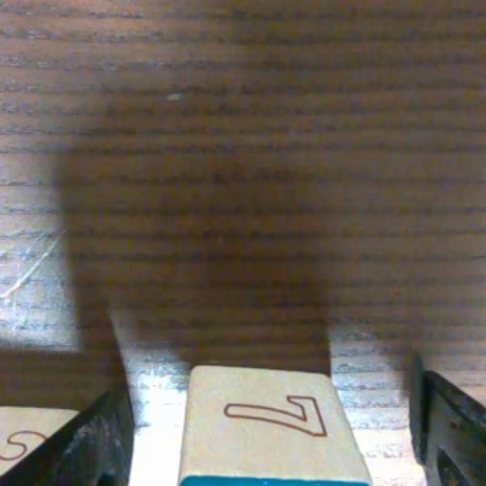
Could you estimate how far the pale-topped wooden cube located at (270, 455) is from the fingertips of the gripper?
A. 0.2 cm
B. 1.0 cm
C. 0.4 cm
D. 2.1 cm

D. 2.1 cm

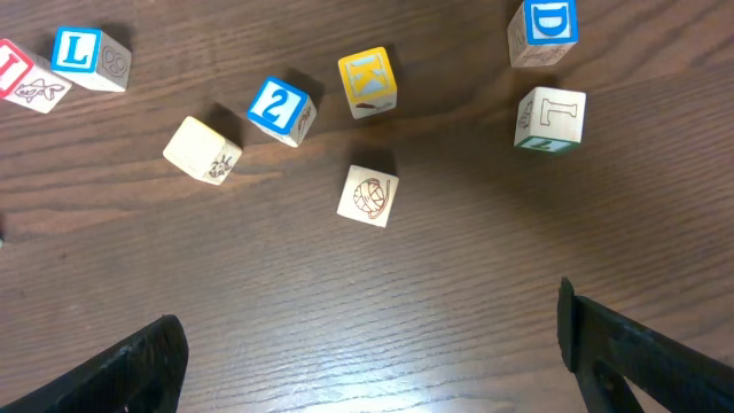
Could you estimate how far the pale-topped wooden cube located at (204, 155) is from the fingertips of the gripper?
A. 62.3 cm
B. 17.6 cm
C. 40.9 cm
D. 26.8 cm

B. 17.6 cm

